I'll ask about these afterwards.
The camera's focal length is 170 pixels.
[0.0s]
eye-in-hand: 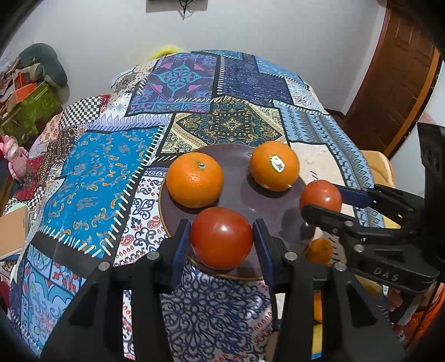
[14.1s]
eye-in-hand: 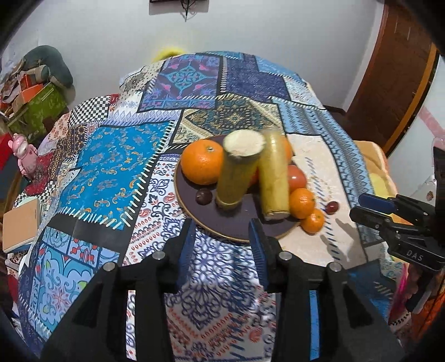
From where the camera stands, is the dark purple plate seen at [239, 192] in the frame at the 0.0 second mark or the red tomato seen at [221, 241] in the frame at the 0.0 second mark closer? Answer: red tomato
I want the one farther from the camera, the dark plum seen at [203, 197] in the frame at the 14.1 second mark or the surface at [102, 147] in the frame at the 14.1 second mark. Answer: surface at [102, 147] in the frame at the 14.1 second mark
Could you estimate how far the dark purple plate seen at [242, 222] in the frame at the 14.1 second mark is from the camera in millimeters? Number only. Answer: 204
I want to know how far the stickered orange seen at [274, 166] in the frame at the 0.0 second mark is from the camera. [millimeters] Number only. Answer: 193
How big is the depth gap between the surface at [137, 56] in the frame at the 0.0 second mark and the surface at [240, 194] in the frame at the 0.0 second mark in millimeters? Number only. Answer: 653
